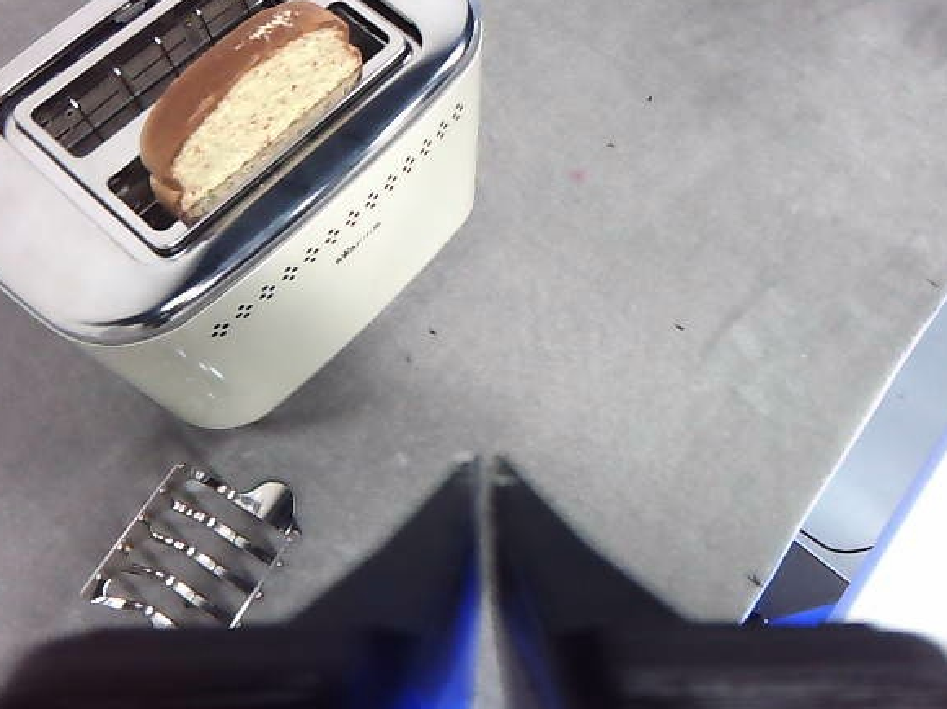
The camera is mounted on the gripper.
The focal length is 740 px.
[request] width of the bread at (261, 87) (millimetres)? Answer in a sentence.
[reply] The estimated width of the bread at (261, 87) is 49 mm.
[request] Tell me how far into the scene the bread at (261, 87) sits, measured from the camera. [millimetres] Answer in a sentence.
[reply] From where the picture was taken, the bread at (261, 87) is about 304 mm away.
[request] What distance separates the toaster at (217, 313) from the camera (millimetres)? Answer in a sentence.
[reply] The estimated depth of the toaster at (217, 313) from the camera is 324 mm.
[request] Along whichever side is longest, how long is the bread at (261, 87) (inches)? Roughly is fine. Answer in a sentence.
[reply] Measured end to end, the bread at (261, 87) is approximately 4 in.
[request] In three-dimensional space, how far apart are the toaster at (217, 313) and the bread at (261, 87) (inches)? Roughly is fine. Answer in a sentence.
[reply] Measured point to point, the toaster at (217, 313) and the bread at (261, 87) are 4 in apart.
